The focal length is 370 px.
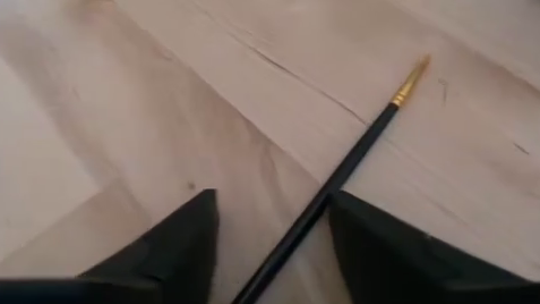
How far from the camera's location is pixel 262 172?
0.093 m

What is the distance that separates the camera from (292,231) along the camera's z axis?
87 mm

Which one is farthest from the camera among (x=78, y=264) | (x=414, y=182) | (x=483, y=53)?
(x=483, y=53)

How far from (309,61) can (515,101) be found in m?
0.062

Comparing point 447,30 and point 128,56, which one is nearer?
point 128,56

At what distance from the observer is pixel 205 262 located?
8.6 centimetres

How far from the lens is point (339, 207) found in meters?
0.094

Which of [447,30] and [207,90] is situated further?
[447,30]

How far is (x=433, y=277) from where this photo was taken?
2.39 inches

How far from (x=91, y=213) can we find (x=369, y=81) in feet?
0.278

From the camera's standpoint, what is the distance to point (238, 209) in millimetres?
89

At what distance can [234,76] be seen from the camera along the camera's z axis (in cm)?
10.4

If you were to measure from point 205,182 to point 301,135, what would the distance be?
29 mm

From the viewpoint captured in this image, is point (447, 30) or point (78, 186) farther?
point (447, 30)

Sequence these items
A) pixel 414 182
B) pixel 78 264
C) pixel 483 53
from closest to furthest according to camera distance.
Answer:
pixel 78 264
pixel 414 182
pixel 483 53

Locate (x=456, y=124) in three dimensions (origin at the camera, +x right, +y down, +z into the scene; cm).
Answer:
(5.3, -0.8, 10.8)

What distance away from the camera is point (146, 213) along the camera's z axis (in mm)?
86

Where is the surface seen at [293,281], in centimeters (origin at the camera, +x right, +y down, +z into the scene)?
(0.5, 2.9, 8.4)

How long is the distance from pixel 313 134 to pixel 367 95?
0.073 feet

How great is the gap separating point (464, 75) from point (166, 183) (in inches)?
3.70

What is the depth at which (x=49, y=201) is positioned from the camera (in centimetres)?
8.2

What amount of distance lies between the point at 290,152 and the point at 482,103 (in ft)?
0.199

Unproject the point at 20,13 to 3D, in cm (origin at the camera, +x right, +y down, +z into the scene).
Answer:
(-7.7, -4.3, 10.7)
